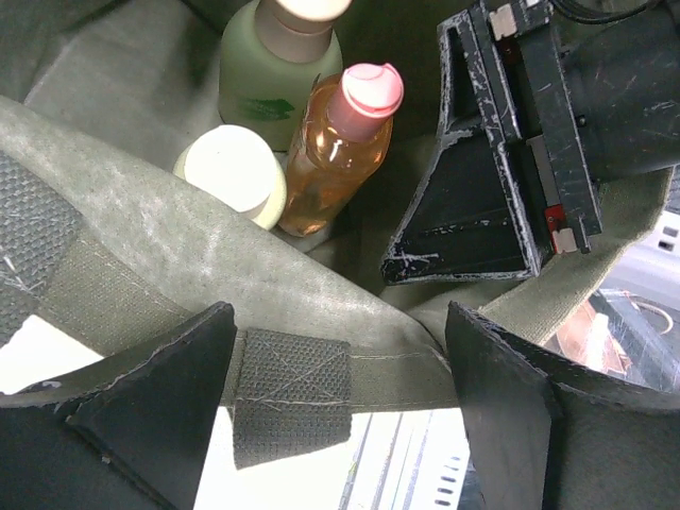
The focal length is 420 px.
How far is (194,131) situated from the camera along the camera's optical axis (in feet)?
1.187

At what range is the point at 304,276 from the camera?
15.5cm

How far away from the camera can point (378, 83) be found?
0.626 ft

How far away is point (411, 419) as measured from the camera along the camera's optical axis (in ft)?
1.288

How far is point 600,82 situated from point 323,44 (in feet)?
0.493

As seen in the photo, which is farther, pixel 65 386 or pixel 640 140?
pixel 640 140

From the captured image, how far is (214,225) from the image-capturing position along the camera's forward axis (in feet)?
0.496

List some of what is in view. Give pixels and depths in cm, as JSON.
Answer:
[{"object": "canvas bag", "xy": [159, 266], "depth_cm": 14.5}, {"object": "orange bottle", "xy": [330, 160], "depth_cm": 22.9}, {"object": "pale green bottle", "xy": [260, 84], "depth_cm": 27.8}]

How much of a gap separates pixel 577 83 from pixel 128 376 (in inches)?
6.55

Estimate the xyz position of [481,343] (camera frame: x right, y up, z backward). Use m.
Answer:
(0.037, -0.022, -0.109)

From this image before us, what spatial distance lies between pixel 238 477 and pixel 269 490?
0.029 m

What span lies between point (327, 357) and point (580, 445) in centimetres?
9.4

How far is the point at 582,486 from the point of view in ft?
0.216

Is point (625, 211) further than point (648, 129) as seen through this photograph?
Yes

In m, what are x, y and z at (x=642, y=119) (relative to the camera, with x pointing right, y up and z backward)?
(0.102, 0.047, -0.139)

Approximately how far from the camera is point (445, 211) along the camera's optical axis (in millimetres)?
185

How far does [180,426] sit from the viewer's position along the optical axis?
100mm

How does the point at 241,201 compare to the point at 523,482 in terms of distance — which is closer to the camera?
the point at 523,482
